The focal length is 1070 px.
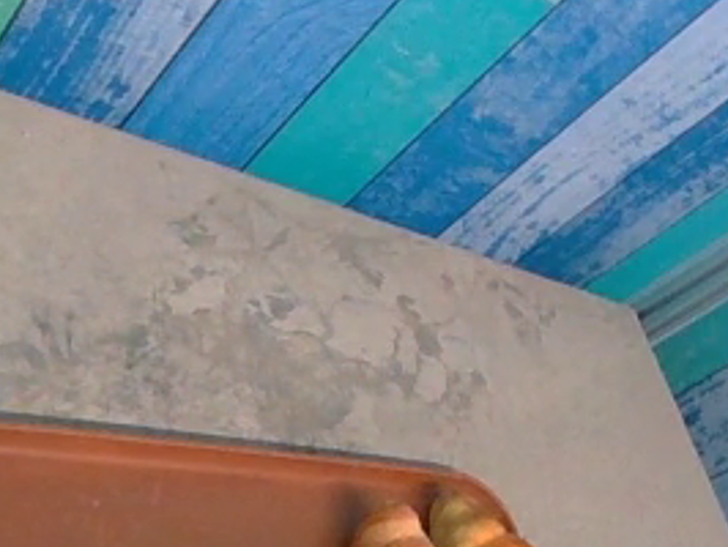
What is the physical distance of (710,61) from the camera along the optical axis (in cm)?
76.0

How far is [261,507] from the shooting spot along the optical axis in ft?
1.673

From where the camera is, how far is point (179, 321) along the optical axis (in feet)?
1.803

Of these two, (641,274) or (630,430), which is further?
(641,274)

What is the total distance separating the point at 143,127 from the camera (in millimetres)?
646

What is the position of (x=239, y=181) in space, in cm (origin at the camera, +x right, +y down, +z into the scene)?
(-7.7, -5.6, 66.1)

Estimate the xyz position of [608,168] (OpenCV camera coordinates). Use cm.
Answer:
(17.4, -7.4, 82.5)

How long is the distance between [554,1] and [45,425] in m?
0.400

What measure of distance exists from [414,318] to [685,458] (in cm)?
29.1

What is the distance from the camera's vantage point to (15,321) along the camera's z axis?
0.471 metres

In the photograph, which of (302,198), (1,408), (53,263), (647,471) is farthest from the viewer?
(647,471)

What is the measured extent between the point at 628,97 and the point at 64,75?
1.255 ft

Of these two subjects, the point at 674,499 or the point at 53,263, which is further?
the point at 674,499

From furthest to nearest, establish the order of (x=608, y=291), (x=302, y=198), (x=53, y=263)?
(x=608, y=291) → (x=302, y=198) → (x=53, y=263)

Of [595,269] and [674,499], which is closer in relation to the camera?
[674,499]

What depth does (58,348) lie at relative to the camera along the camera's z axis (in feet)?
1.579

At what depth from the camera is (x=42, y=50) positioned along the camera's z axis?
0.575 m

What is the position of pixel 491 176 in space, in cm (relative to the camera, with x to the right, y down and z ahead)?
(8.7, -6.7, 79.2)

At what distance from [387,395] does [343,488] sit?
0.094m

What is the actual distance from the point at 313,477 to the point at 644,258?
49.1 centimetres

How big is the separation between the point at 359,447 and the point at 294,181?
211 millimetres

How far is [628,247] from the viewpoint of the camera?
36.36 inches

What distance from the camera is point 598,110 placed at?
2.519ft
